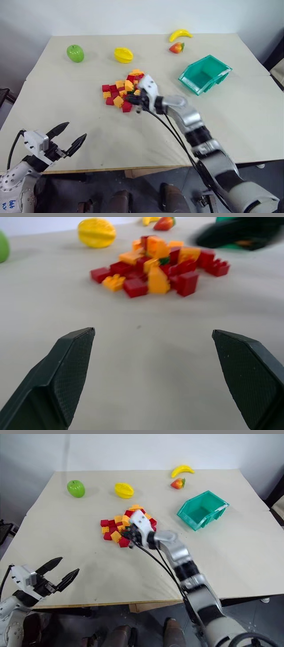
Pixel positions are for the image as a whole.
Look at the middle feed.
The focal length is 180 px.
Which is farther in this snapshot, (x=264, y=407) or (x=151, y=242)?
(x=151, y=242)

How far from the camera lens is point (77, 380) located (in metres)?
0.07

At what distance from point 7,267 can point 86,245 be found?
20.8 centimetres

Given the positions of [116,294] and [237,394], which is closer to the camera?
[237,394]

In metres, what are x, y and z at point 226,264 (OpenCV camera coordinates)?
(0.156, -0.110, 0.319)

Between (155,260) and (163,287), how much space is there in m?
0.06

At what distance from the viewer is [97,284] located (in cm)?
29.3

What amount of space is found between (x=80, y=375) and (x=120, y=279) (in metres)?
0.22

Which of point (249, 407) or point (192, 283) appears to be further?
point (192, 283)

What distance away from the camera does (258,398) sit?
0.06 meters

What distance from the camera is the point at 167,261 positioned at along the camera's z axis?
1.027 ft

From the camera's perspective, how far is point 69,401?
0.220ft

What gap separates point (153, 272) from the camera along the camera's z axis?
0.26 metres

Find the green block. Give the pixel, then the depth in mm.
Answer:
(164, 260), 306 mm

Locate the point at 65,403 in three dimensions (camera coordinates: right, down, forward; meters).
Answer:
(-0.028, 0.030, 0.065)

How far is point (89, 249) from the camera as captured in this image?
45.4 centimetres

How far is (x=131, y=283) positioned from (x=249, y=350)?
0.698 ft

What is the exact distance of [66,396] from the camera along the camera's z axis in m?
0.07
